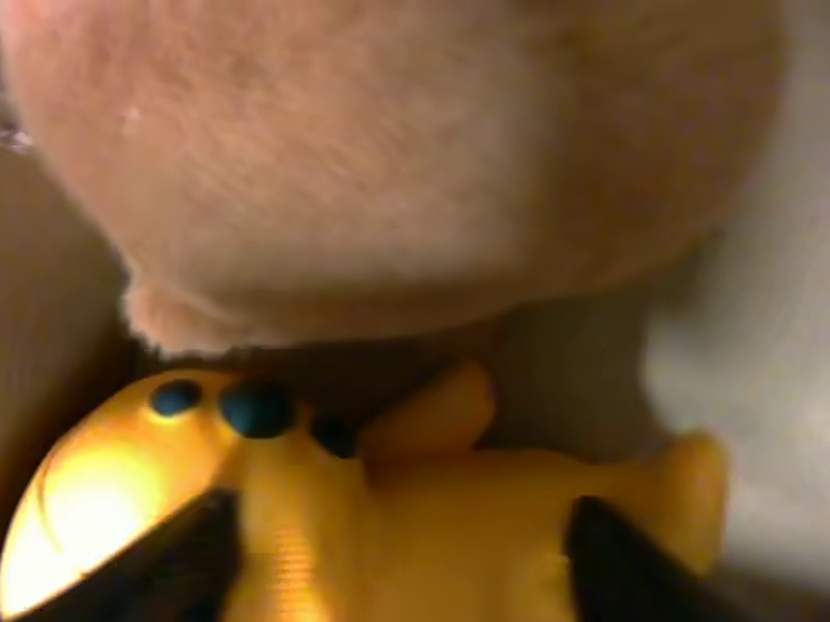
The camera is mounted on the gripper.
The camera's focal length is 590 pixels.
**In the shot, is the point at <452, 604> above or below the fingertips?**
below

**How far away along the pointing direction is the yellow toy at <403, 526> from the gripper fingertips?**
0.6 cm

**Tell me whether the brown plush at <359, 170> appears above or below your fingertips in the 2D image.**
above

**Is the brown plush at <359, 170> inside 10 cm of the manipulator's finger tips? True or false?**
true

